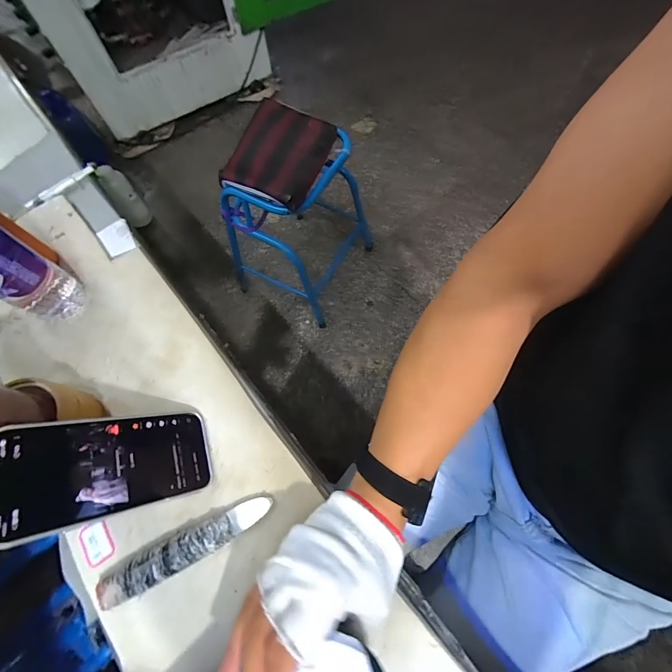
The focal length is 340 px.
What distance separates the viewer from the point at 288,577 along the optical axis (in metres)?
0.246

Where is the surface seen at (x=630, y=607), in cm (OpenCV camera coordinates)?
(32.8, 30.3, 37.8)

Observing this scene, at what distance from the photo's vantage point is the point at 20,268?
1.138ft

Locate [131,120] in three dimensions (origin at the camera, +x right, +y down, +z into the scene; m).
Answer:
(-0.884, -0.932, 1.469)

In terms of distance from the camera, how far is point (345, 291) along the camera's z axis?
1.237 m

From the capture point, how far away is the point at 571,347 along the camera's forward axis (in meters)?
0.274

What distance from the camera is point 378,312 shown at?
1.204m

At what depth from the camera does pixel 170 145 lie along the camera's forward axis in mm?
1557

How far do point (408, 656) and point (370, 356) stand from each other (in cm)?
88.7

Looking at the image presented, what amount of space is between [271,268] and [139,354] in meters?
0.893

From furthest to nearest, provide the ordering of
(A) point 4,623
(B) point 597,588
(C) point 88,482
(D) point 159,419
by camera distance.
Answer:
(A) point 4,623
(B) point 597,588
(D) point 159,419
(C) point 88,482

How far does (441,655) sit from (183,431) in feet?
1.001

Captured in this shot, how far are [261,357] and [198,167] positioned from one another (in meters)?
0.998

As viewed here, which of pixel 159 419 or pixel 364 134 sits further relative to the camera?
pixel 364 134

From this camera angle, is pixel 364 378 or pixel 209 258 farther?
pixel 209 258

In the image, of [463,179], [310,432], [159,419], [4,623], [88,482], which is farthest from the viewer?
[463,179]

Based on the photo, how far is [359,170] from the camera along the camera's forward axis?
1449 mm

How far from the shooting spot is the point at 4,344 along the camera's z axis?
40.9cm

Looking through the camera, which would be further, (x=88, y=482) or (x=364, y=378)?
(x=364, y=378)

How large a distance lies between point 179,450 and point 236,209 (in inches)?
29.32

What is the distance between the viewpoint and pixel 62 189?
1.637ft

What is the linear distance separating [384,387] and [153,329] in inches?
31.93

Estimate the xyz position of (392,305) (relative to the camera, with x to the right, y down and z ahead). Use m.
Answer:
(0.202, -0.108, 1.206)
